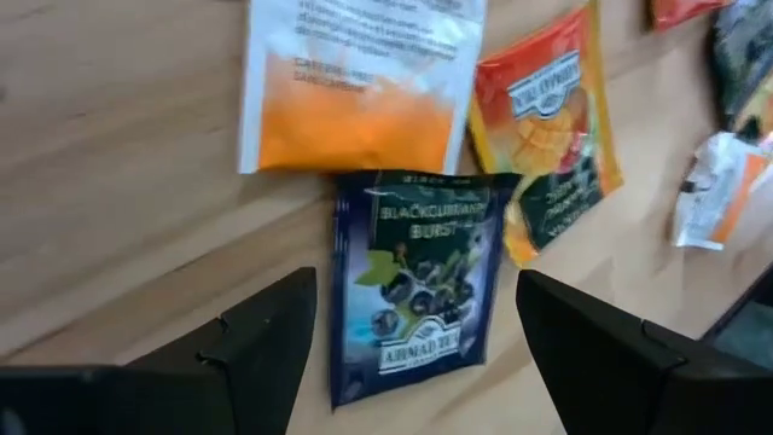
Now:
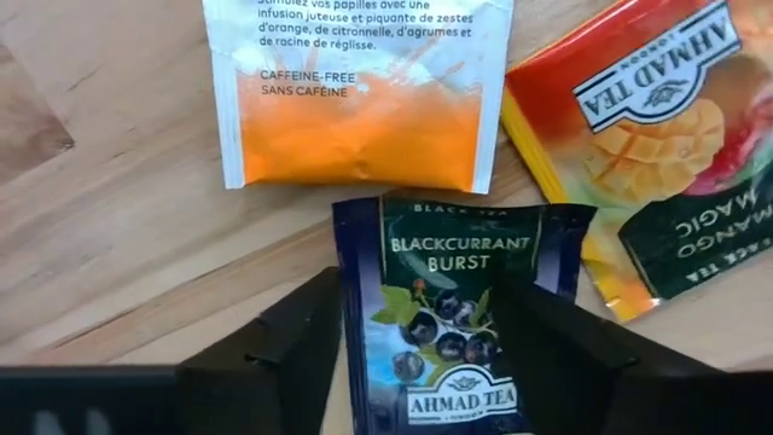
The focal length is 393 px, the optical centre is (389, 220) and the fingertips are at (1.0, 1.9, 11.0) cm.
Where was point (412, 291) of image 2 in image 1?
[395, 254]
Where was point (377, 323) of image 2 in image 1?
[361, 285]
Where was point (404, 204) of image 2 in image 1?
[397, 176]
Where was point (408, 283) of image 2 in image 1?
[392, 247]
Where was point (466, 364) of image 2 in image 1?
[428, 315]
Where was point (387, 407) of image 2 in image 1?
[360, 363]
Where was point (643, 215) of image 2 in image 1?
[533, 186]
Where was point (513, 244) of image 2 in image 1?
[474, 210]
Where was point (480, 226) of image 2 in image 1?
[451, 194]
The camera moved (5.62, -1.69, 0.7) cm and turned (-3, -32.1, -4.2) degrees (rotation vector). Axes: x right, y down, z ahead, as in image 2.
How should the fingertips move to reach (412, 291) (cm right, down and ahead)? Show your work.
Match in image 1: (395, 254)
Lens distortion: small
Without the rotation = (395, 254) rotated by (3, 32.1, 4.2) degrees = (641, 247)
Shift in x = 641 - 412 = 229 px
Pixels from centre = 641 - 389 = 252 px
Depth = (focal length × move right - pixels from centre × move ahead) / shift = (393 × 5.62 - 252 × 0.7) / 229 = (2208.66 - 176.4) / 229 = 2032.26 / 229 = 8.9 cm
Right of the camera = (x - centre x) × depth / focal length = (412 - 389) × 8.9 / 393 = 0.5 cm
Down from the camera = (y - centre y) × depth / focal length = (291 - 220) × 8.9 / 393 = 1.6 cm
Offset = (right, down, depth) - fingertips = (0.5, 1.6, 8.9) - (1.0, 1.9, 11.0) = (-0.5, -0.3, -2.1) cm
Between the fingers? maybe
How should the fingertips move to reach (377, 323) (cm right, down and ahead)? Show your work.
Match in image 1: (361, 285)
Lens distortion: small
Without the rotation = (361, 285) rotated by (3, 32.1, 4.2) degrees = (592, 277)
Shift in x = 592 - 377 = 215 px
Pixels from centre = 592 - 389 = 203 px
Depth = (focal length × move right - pixels from centre × move ahead) / shift = (393 × 5.62 - 203 × 0.7) / 215 = (2208.66 - 142.1) / 215 = 2066.56 / 215 = 9.6 cm
Right of the camera = (x - centre x) × depth / focal length = (377 - 389) × 9.6 / 393 = -0.3 cm
Down from the camera = (y - centre y) × depth / focal length = (323 - 220) × 9.6 / 393 = 2.5 cm
Offset = (right, down, depth) - fingertips = (-0.3, 2.5, 9.6) - (1.0, 1.9, 11.0) = (-1.3, 0.6, -1.4) cm
Between the fingers? yes
